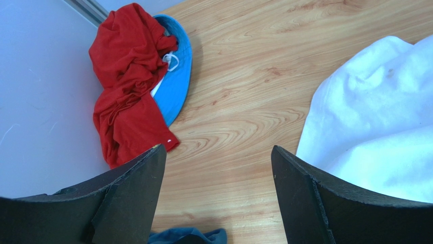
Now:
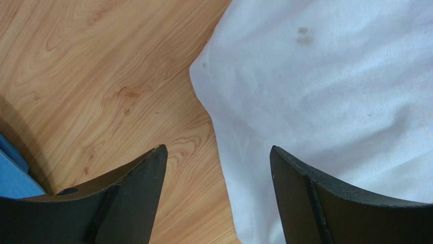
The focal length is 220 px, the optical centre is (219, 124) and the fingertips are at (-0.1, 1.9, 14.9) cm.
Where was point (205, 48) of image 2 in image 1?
[337, 68]
